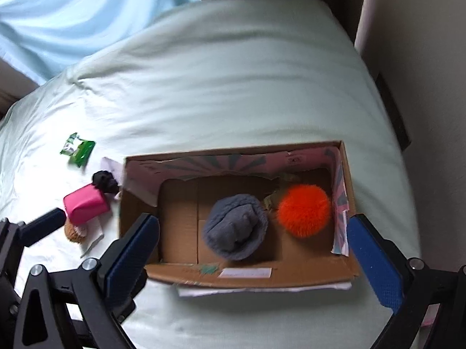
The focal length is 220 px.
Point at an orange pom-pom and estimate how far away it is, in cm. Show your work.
Position in the image: (304, 211)
Edge pixels: (289, 232), (320, 188)
Size in the image = √((320 - 289)² + (232 - 188)²) = 54 px
Physical size ≈ 7.1 cm
Depth = focal length × physical size / size in the image = 220 × 7.1 / 54 = 28.9 cm
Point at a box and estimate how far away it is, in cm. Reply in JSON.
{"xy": [178, 187], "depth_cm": 36.7}
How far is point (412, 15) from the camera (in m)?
0.34
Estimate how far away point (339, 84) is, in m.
0.39
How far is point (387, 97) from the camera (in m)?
0.58
